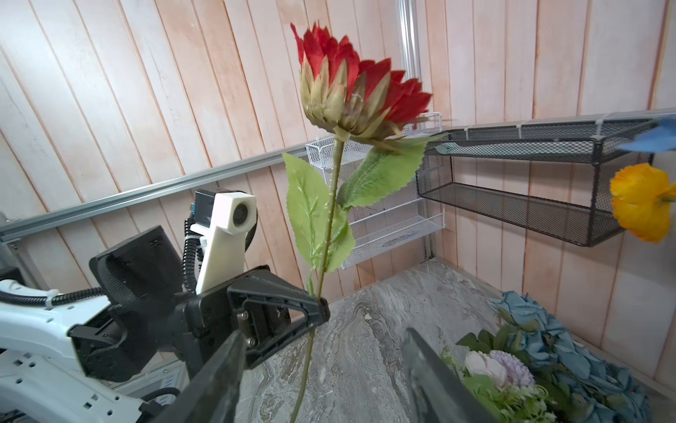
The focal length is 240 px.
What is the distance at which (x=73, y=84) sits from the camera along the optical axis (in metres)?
0.49

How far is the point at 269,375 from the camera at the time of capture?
1.769 ft

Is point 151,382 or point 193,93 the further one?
point 151,382

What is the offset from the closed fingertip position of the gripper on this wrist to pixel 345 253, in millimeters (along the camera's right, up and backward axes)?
(18, 20, -73)

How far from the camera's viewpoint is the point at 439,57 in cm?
59.9

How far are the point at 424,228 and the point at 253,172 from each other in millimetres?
497

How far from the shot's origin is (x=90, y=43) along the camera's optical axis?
48.4cm

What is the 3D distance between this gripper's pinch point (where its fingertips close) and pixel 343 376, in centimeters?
49.2

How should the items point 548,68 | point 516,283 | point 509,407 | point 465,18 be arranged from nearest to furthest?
point 509,407 → point 548,68 → point 465,18 → point 516,283

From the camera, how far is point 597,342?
1.461 feet

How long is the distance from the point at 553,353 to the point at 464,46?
1.886 feet

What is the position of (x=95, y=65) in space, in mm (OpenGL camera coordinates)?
(-475, 281, -494)

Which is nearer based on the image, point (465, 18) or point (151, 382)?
point (465, 18)

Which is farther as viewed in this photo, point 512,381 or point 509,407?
point 512,381

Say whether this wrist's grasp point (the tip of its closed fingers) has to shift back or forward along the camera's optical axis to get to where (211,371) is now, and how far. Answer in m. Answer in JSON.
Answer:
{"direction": "back", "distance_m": 0.023}

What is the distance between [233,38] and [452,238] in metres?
0.79

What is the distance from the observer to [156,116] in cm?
54.3

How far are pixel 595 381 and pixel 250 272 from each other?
1.521 feet

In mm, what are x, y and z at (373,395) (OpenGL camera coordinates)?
(99, -334, -447)

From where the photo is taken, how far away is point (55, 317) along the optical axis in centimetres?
26.7

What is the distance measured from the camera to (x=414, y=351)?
83 mm

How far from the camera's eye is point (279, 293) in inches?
7.20

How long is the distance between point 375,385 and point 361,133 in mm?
500

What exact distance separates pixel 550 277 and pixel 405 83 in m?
0.61

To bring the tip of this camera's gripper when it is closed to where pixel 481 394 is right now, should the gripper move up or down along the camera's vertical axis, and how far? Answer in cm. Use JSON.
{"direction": "down", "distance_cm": 16.5}

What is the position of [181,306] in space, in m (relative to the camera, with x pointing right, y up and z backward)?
(-0.105, -0.070, -0.178)

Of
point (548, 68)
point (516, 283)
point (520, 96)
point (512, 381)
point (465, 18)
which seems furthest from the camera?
point (516, 283)
